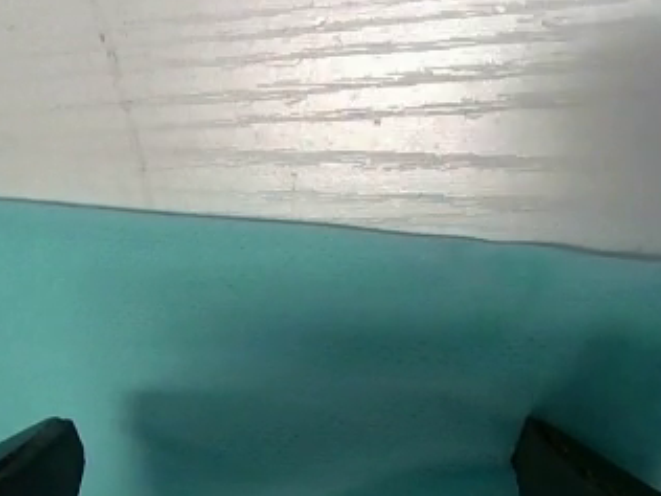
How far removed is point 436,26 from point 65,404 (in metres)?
0.105

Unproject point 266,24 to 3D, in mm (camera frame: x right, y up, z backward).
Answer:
(-11, 39, -149)

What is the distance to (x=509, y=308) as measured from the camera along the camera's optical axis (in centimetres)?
13.9

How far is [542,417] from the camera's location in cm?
14.1

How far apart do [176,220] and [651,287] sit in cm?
8.6

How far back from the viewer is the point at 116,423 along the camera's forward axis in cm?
16.6

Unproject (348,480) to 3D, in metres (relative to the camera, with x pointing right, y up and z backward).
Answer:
(0.003, -0.044, -0.152)

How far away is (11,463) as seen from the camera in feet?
0.380

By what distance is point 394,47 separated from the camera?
5.64 inches

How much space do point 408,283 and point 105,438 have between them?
0.239ft

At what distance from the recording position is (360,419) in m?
0.150

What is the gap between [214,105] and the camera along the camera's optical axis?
0.154 m

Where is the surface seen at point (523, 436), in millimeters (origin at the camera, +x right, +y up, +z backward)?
(34, -33, -142)

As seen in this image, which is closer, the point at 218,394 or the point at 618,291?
the point at 618,291

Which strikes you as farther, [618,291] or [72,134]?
[72,134]

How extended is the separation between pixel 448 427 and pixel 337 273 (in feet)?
0.113

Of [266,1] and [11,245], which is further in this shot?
[11,245]

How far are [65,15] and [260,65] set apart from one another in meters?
0.040

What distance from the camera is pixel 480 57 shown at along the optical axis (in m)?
0.139

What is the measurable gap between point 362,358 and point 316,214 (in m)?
0.028

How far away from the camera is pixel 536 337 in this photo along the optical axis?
0.139 metres
